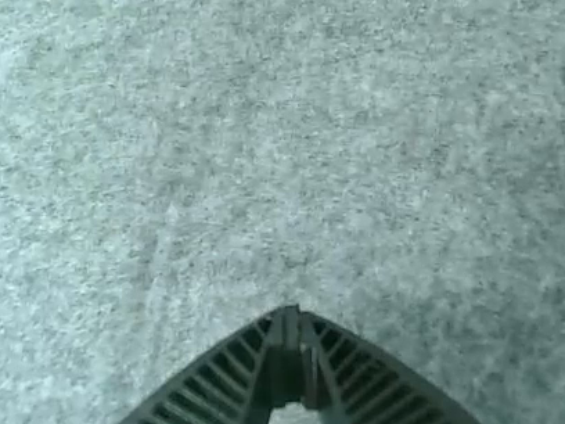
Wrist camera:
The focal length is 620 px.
camera depth of the spot at pixel (137, 395): 167 millimetres
depth reading for the spot at pixel (288, 312): 123 millimetres
depth of the spot at pixel (125, 367): 170 millimetres
distance camera to the spot at pixel (202, 168): 190 millimetres
